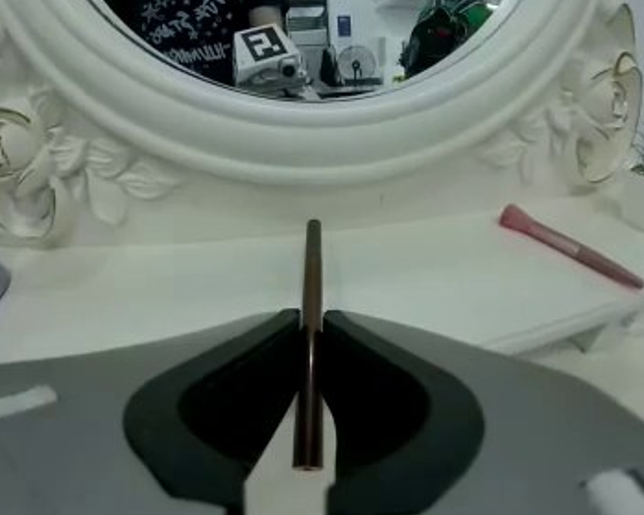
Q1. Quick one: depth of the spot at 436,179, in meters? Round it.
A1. About 0.19 m.

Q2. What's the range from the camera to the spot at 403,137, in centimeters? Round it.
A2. About 16 cm.

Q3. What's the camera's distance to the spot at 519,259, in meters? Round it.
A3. About 0.17 m.

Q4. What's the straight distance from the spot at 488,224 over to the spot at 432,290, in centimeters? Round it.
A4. About 10 cm.

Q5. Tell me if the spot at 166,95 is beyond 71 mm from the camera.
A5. Yes.

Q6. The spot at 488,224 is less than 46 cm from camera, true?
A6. Yes.

